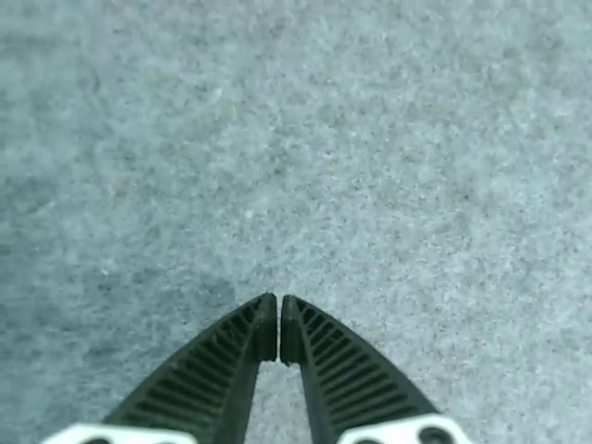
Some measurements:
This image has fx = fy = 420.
> So is the spot at [422, 158] further from the camera than 10 cm, would you say?
Yes.
> How long would a straight line from the spot at [413, 162] to the spot at [339, 176] be?
I get 3.3 cm.
> Could you estimate how far the spot at [478, 351] is from the camera?
Looks like 16.6 cm.
> Which of the spot at [477, 51] and the spot at [339, 176] is at the greater distance from the camera?
That's the spot at [477, 51].
